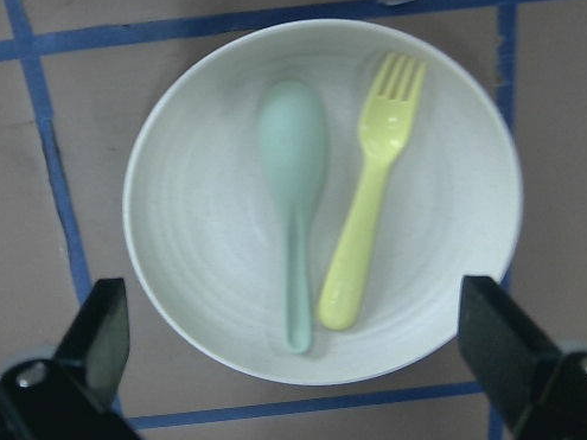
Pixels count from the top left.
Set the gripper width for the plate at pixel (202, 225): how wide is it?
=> 20 centimeters
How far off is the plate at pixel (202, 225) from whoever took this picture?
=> 31 centimeters
